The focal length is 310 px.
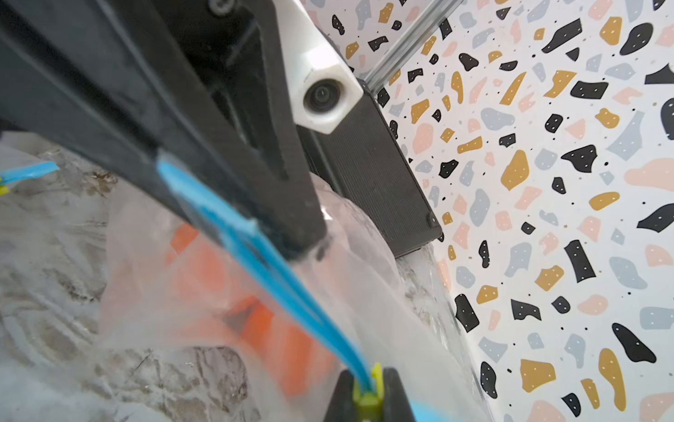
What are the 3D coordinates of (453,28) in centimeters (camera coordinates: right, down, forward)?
(24.4, -35.4, 61.5)

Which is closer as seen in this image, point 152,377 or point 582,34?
point 152,377

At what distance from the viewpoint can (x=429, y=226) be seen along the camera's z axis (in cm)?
45.6

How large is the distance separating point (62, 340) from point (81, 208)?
0.289 ft

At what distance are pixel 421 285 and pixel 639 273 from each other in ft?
0.928

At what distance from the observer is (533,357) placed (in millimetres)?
435

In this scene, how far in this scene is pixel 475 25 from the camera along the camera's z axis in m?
0.576

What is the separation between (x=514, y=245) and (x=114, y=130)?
0.532 meters

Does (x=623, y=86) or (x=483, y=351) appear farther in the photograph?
(x=483, y=351)

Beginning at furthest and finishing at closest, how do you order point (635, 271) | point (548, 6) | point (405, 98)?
point (405, 98), point (548, 6), point (635, 271)

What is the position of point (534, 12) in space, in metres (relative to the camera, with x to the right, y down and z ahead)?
(0.341, -0.318, 0.494)

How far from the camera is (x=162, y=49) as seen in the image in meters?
0.064

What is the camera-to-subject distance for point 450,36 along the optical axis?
24.31 inches

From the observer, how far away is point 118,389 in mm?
213

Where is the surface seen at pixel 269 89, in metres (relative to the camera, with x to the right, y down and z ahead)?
(-0.019, -0.032, 0.090)

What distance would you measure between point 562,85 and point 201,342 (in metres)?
0.571

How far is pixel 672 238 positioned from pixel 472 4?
504mm

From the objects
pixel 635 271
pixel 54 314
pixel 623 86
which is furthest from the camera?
pixel 623 86

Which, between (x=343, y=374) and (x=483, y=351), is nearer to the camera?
(x=343, y=374)

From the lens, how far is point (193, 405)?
0.231m

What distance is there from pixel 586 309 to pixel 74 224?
0.566 m

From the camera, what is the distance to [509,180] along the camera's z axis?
0.494 metres

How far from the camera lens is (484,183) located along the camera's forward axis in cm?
52.6
